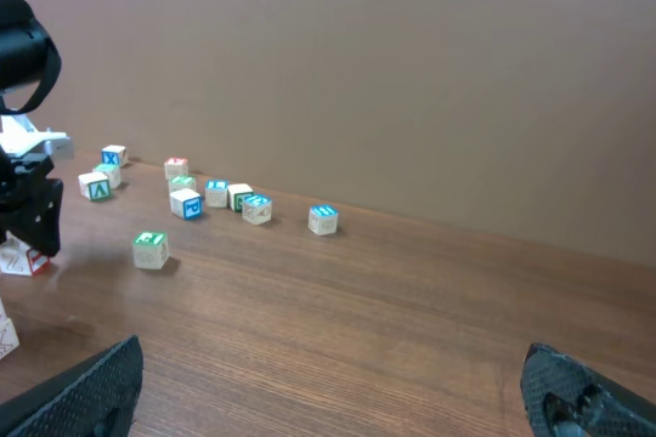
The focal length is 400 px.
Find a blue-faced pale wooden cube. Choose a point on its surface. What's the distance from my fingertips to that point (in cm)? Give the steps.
Where the fingertips would meet: pixel (331, 361), depth ≈ 9.5 cm
Blue-faced pale wooden cube: pixel (184, 199), depth ≈ 53.9 cm
Ahead = object depth − fingertip depth = 53.9 − 9.5 = 44.4 cm
Right of the fingertips ≈ -20.3 cm
Down from the fingertips ≈ -5.9 cm
Distance = √(ahead² + right² + down²) = √(44.4² + (-20.3)² + (-5.9)²) = 49.2 cm
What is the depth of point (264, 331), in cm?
36.6
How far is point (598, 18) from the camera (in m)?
0.467
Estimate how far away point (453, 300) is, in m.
0.443
